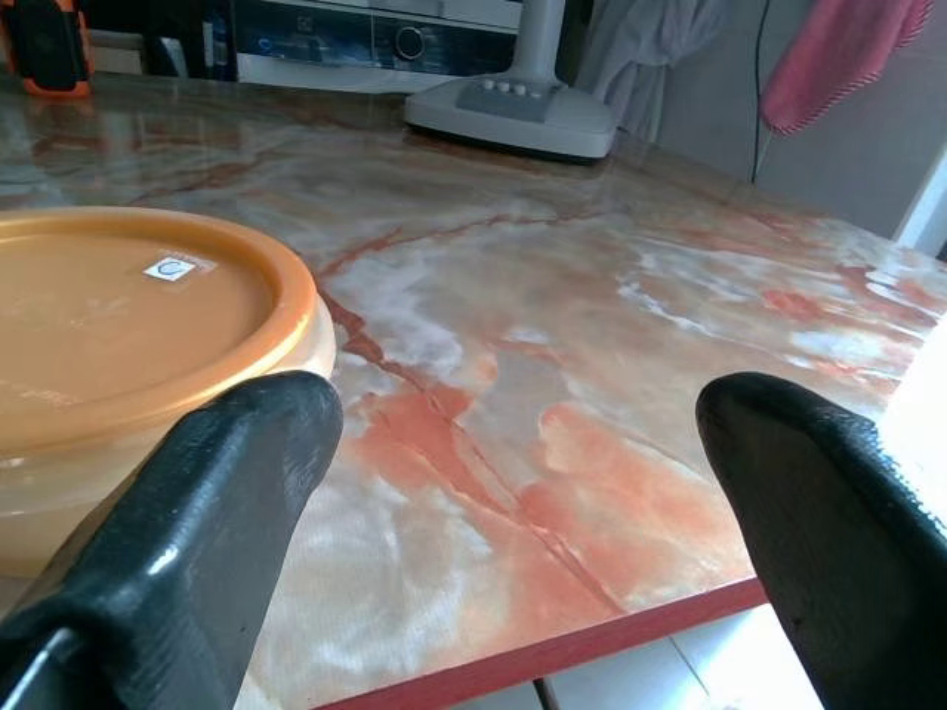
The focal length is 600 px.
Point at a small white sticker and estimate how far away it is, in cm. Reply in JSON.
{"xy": [169, 269], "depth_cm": 19.3}
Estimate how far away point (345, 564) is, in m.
0.167
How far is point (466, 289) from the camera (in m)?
0.332
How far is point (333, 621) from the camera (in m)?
0.152
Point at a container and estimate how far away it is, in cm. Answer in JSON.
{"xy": [139, 311], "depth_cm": 17.1}
